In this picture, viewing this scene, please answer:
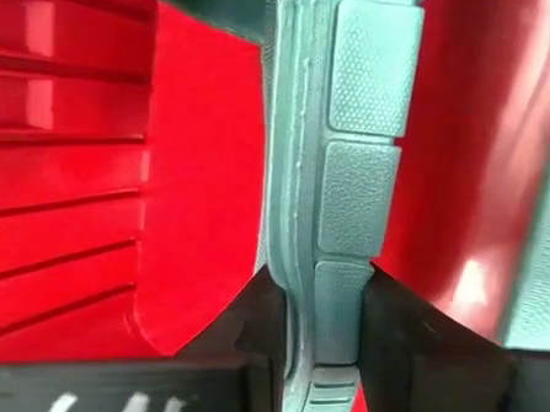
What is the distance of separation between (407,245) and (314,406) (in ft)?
0.241

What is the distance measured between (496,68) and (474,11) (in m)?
0.019

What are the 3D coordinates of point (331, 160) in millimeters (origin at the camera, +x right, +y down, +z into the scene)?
(11, -9, 80)

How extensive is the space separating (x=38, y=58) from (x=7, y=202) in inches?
2.43

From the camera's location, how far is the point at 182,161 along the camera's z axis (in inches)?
8.23

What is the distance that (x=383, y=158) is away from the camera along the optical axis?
0.081m

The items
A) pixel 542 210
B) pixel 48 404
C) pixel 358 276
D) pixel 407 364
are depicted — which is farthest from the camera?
pixel 542 210

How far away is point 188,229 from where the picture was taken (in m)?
0.215

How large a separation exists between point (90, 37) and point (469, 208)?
0.173 meters

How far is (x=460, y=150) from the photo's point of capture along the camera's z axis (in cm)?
13.1

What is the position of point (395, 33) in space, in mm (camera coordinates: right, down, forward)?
(23, -33, 75)

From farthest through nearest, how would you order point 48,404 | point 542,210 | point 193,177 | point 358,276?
point 193,177, point 542,210, point 358,276, point 48,404

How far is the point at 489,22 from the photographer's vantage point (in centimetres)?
12.1

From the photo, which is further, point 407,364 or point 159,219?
point 159,219

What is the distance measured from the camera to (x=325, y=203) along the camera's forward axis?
8.2 centimetres

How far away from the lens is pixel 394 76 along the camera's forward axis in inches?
3.04

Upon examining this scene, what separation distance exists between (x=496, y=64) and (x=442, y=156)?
0.106 feet

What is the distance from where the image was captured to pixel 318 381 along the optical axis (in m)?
0.092

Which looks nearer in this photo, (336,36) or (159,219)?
(336,36)

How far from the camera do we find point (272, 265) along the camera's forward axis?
8.6 centimetres

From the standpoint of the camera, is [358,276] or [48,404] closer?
[48,404]

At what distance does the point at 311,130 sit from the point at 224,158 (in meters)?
0.122

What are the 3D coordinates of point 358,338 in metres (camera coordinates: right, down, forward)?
(0.018, 0.029, 0.087)
